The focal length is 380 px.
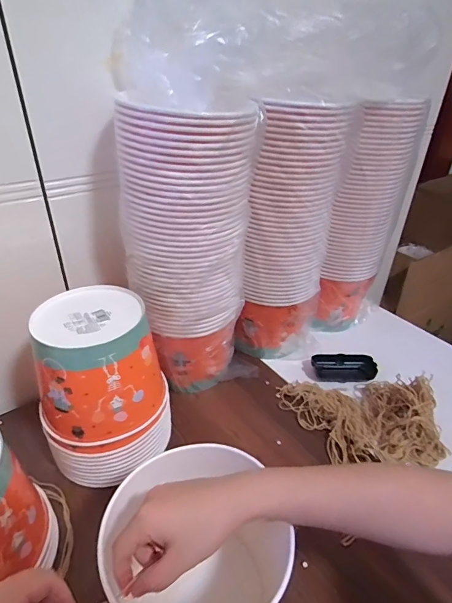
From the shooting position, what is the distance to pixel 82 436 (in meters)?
0.451

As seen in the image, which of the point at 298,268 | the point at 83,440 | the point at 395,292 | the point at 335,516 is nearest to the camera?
the point at 335,516

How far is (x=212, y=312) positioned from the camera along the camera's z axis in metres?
0.542

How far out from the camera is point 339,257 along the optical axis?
2.275 feet

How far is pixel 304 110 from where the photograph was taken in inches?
18.55

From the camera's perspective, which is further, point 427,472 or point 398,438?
point 398,438

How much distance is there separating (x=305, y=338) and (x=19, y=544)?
1.695 feet

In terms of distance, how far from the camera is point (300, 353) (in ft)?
2.343

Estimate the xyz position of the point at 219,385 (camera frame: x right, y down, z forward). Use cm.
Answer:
(-1.1, 14.5, 66.0)

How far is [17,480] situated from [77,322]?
17.3 centimetres

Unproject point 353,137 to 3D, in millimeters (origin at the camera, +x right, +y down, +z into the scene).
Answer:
(183, -236, 548)

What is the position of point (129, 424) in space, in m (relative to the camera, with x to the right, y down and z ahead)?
(-0.118, 0.151, 0.466)

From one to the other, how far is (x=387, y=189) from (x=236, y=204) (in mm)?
305

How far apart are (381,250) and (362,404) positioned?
0.930ft

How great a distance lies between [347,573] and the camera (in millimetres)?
421

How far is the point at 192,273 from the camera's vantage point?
0.490 m

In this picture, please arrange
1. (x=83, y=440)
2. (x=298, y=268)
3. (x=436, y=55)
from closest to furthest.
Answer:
(x=83, y=440), (x=298, y=268), (x=436, y=55)

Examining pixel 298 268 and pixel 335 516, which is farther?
pixel 298 268

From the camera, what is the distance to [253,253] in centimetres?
58.7

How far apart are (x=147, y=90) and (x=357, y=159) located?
327 mm

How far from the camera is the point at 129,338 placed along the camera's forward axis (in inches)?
16.98

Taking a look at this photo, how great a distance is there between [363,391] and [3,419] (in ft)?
1.912

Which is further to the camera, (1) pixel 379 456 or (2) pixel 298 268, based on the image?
(2) pixel 298 268
